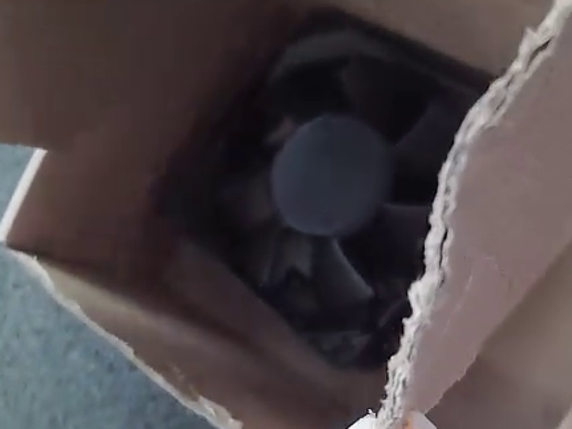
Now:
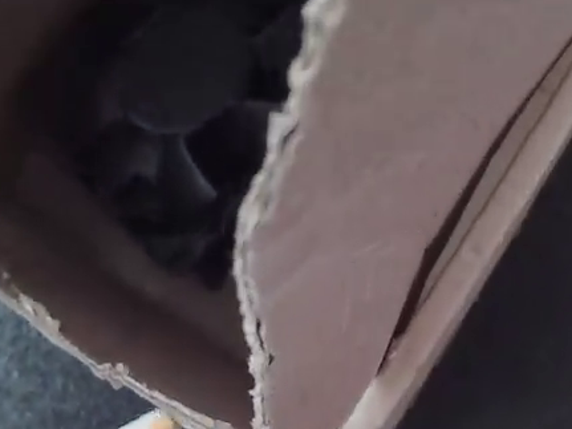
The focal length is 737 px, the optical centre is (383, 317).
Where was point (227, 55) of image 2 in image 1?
[375, 161]
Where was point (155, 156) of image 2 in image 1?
[308, 253]
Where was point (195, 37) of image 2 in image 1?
[343, 141]
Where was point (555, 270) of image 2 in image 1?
out of view
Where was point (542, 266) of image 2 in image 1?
out of view
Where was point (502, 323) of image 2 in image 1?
out of view
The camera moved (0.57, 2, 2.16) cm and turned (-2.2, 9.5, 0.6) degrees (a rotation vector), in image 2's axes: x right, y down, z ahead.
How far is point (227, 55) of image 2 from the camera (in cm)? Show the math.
In image 1: (375, 161)
Lens distortion: too large to triangulate
Depth: about 20.1 cm
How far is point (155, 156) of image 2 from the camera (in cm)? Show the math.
In image 1: (308, 253)
Lens distortion: too large to triangulate
Depth: about 21.5 cm
